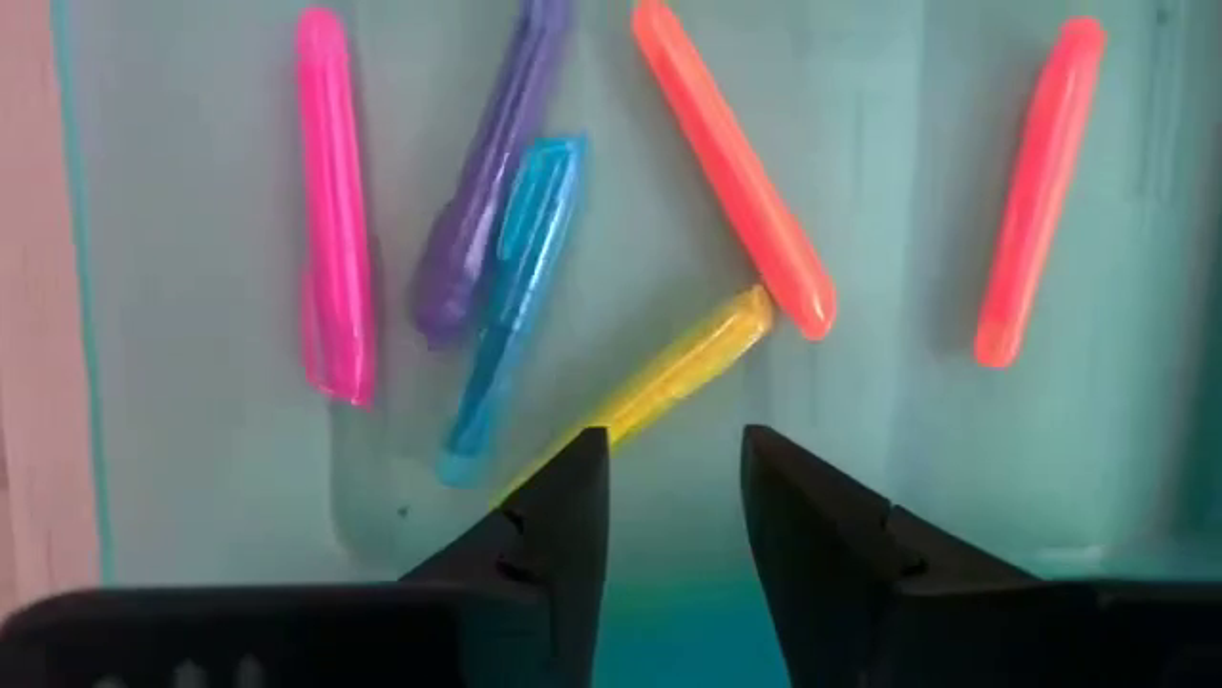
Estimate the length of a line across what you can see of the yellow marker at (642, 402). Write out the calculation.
True size: about 1.3 cm
Endpoints: (626, 380), (655, 420)
Apparent size = sqrt((655 - 626)^2 + (420 - 380)^2) = 49 px
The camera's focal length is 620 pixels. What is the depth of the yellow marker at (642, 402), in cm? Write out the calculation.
Distance from the camera = focal length * true size / apparent size = 620 * 1.3 / 49 = 16.4 cm
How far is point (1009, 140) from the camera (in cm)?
16.4
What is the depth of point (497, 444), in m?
0.159
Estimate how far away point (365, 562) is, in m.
0.159
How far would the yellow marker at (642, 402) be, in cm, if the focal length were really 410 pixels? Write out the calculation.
Distance from the camera = focal length * true size / apparent size = 410 * 1.3 / 49 = 10.9 cm
